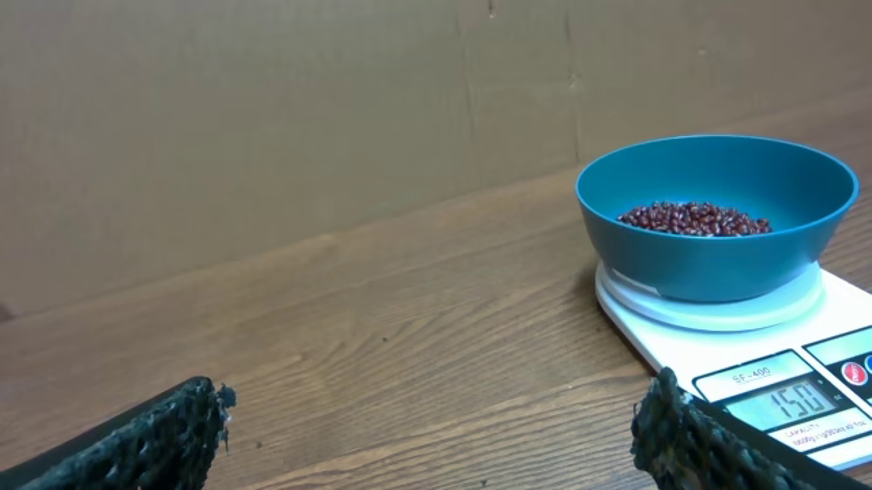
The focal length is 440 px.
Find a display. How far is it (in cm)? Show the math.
Pixel: (782, 406)
Edges: (775, 388), (785, 423)
Size in the image = √((785 − 775)² + (423 − 388)²) = 36 px
Actual size ≈ 1.9 cm
Depth = focal length × actual size / size in the image = 440 × 1.9 / 36 = 23.2 cm
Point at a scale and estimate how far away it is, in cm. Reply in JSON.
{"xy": [767, 354], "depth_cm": 26.6}
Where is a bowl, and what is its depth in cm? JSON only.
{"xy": [770, 177], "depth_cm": 33.5}
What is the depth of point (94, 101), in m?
0.498
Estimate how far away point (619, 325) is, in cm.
32.5
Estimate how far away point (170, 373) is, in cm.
41.0
